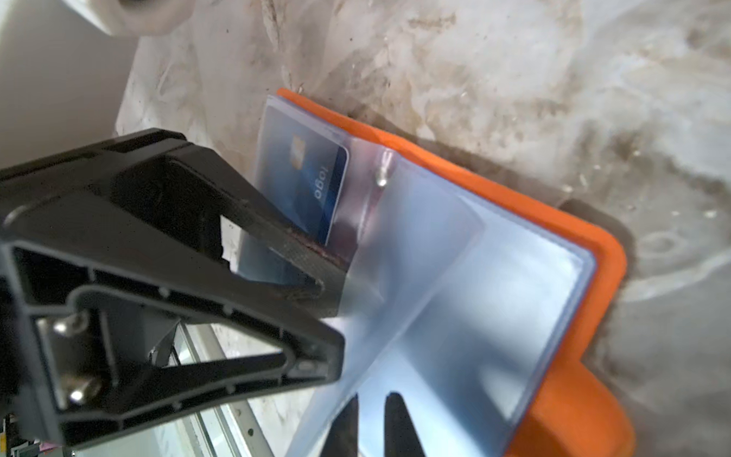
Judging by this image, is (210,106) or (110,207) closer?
(110,207)

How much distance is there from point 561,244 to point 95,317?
0.116 m

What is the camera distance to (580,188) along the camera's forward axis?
87mm

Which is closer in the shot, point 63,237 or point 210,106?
point 63,237

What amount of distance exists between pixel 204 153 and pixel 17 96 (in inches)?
2.02

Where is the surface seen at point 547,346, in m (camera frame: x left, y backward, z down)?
(-0.043, -0.087, 0.026)

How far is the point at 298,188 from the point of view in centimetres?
14.5

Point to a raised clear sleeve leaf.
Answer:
(420,234)

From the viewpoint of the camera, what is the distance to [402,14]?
120 mm

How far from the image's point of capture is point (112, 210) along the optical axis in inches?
3.72

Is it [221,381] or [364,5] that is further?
[364,5]

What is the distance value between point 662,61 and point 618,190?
1.05 inches

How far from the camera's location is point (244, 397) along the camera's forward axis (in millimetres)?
106

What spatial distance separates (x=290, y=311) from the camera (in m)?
0.099

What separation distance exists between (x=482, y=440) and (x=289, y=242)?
7.8cm

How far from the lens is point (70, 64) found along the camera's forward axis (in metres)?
0.096

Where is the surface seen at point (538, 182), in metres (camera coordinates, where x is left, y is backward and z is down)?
(-0.045, -0.094, -0.011)

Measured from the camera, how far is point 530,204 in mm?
92
